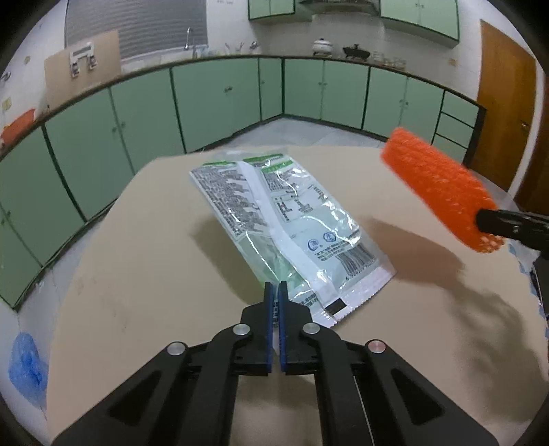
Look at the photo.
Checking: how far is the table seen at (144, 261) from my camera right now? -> 160 millimeters
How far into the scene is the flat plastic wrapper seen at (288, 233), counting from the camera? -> 150 millimeters
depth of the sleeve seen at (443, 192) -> 103 millimeters
